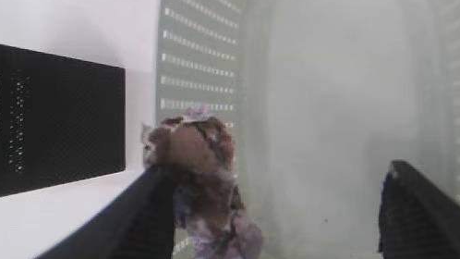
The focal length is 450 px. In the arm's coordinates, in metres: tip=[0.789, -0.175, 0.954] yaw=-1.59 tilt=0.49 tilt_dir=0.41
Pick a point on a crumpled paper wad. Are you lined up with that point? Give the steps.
Crumpled paper wad: pixel (204, 195)
Where the gripper would land: (325, 125)
Error right in the picture ≈ -0.017 m
Error up in the picture ≈ -0.004 m
Picture right, in the arm's axes = (cos(yaw), sin(yaw)) = (cos(-1.59), sin(-1.59)) = (-0.019, -1.000)
Picture up, in the arm's axes = (-sin(yaw), cos(yaw)) = (1.000, -0.019)
Move = error right · picture right + error up · picture up = -0.017 · (-0.019, -1.000) + (-0.004) · (1.000, -0.019) = (-0.004, 0.017) m
Target = tip + move = (0.789, -0.175) + (-0.004, 0.017) = (0.785, -0.158) m
Distance to move = √((-0.004)² + 0.017²) = 0.017 m
Lined up (within 0.02 m)? 0.017 < 0.02, so yes
